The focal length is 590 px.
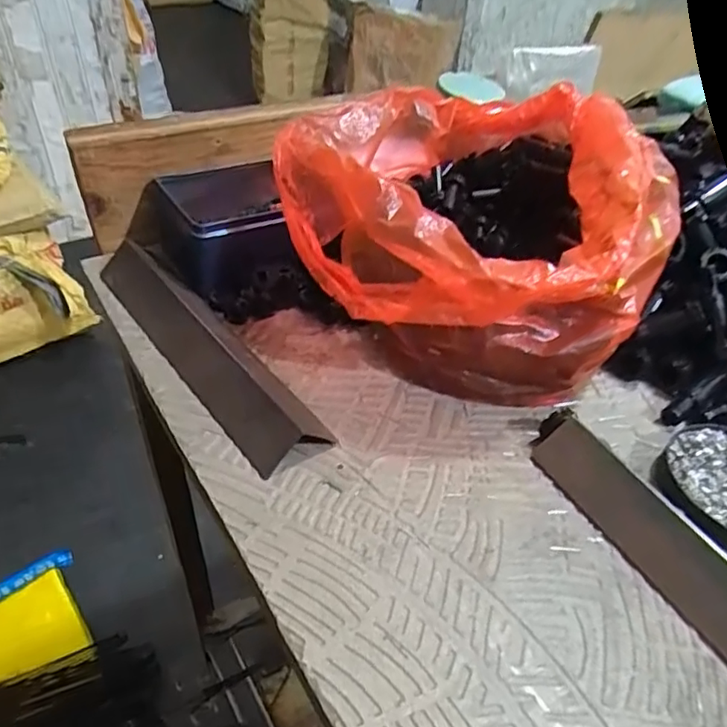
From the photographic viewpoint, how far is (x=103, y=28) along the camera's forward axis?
184.8cm

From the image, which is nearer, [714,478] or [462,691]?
[462,691]

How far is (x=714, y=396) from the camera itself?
40.1 centimetres

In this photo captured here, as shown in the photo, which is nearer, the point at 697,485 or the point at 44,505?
the point at 697,485

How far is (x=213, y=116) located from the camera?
1.558 feet

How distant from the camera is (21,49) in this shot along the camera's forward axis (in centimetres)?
182.9

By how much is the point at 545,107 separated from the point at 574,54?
13.2cm

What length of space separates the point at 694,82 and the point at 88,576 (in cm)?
125.4

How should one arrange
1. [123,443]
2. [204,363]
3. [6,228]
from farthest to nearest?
1. [6,228]
2. [123,443]
3. [204,363]

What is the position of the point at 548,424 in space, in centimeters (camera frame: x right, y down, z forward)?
(11.3, 3.8, 36.2)

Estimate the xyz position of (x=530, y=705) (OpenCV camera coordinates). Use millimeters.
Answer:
(72, 147, 254)

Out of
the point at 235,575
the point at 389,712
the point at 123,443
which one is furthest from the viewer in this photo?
the point at 123,443

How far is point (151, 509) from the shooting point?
1212 mm

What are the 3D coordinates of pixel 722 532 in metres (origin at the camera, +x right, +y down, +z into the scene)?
(0.199, 0.093, 0.326)

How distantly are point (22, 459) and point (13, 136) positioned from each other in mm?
1204

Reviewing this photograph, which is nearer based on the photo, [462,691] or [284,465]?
[462,691]

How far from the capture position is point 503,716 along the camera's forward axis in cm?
24.9

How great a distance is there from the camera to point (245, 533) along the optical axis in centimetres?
30.3

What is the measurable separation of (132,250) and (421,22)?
8.004 feet

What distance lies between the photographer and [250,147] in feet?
1.630

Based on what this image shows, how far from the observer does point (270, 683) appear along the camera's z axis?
2.984 feet

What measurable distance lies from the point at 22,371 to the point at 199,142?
4.686 feet

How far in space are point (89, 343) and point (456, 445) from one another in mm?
1581
